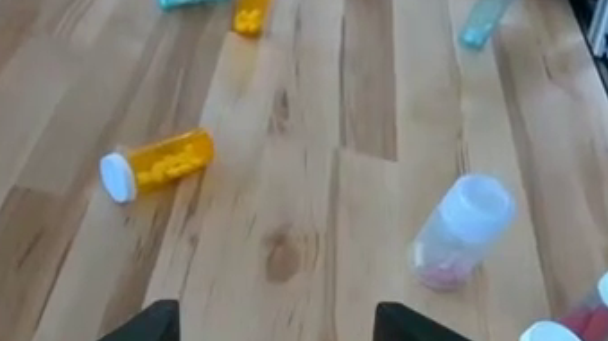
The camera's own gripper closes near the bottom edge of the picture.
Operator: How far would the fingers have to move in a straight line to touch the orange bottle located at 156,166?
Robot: Approximately 23.0 centimeters.
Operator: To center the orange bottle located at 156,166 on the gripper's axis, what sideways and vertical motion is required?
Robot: Left by 5.5 centimeters, then down by 2.3 centimeters.
